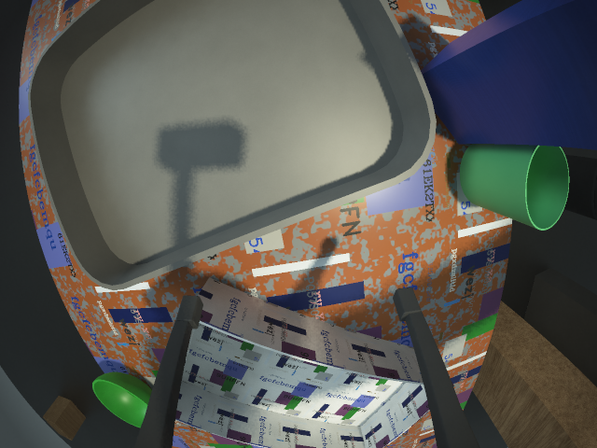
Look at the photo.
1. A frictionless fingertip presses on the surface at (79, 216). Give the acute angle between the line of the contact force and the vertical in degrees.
90 degrees
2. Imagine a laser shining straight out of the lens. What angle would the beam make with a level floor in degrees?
75 degrees
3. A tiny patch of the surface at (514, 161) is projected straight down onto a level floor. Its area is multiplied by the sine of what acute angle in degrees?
0 degrees
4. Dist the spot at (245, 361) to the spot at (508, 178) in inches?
11 inches
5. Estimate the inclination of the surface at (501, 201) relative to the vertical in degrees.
1 degree
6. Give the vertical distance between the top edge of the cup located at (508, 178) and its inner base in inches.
3 inches
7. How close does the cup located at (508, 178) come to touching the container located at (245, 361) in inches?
6 inches
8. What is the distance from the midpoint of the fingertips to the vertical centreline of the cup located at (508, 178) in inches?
7 inches
